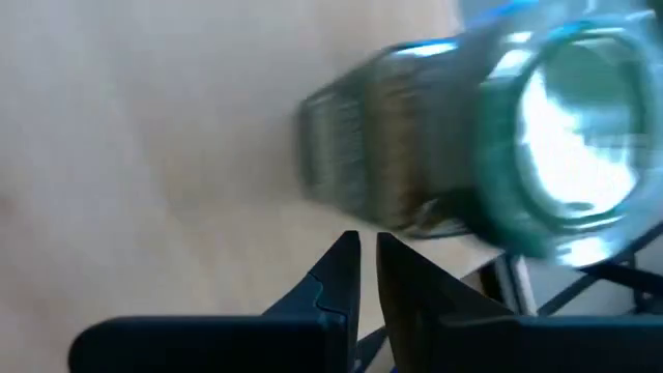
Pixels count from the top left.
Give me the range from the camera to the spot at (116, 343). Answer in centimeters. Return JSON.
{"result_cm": 3.5}
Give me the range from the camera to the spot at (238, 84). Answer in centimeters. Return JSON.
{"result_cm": 13.1}
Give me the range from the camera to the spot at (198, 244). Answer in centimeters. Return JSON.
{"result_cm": 13.1}
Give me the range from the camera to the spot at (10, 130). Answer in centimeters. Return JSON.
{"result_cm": 10.8}
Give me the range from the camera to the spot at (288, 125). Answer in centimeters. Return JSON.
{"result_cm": 13.9}
